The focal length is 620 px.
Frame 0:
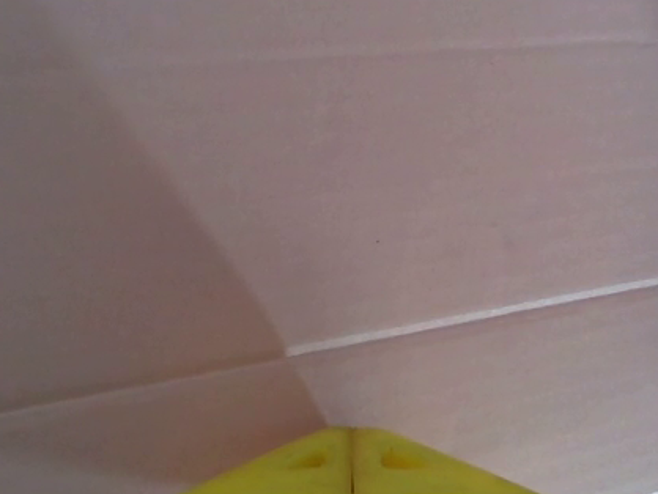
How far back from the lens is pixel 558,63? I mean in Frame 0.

approximately 9.9 cm

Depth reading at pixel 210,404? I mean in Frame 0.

approximately 9.1 cm

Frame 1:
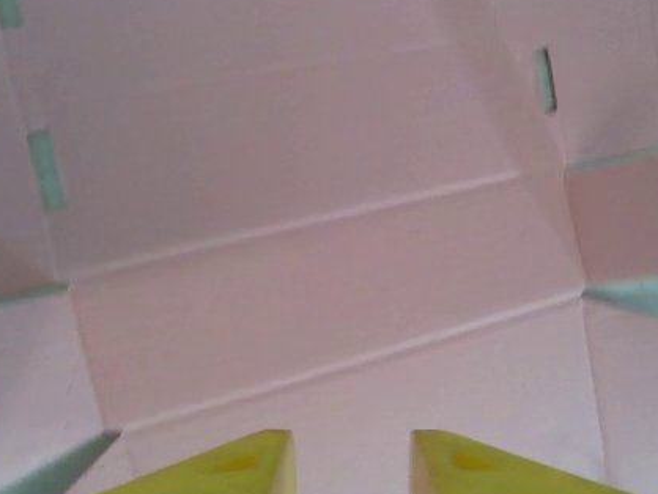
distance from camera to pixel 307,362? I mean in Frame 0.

approximately 9.4 cm

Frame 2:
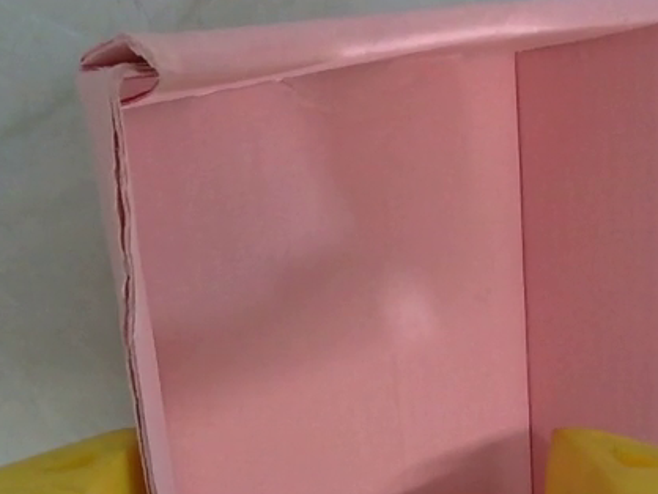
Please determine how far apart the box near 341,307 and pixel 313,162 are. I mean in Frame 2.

approximately 3.4 cm

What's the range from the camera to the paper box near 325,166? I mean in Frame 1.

approximately 17.2 cm

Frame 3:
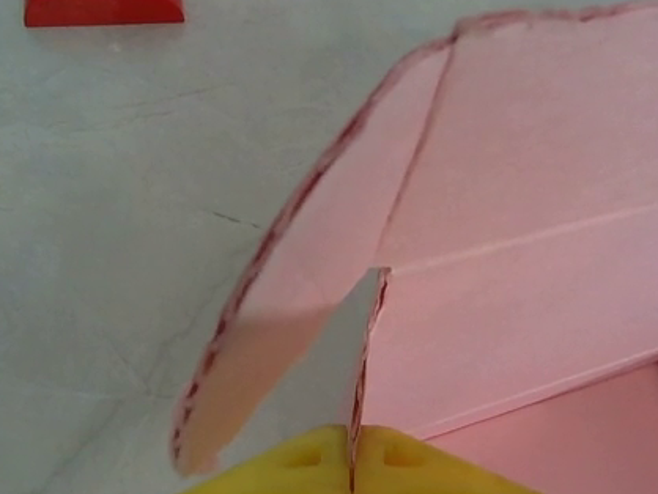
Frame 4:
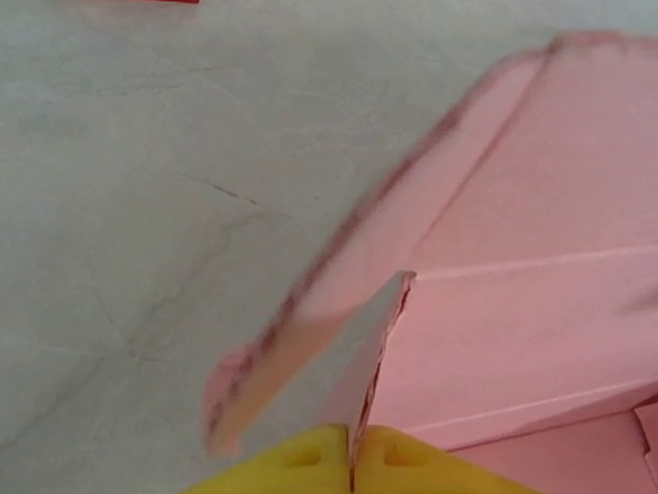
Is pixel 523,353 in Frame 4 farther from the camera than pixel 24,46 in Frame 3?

no

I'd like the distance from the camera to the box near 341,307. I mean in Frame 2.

approximately 14.6 cm

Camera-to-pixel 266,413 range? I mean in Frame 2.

approximately 13.7 cm

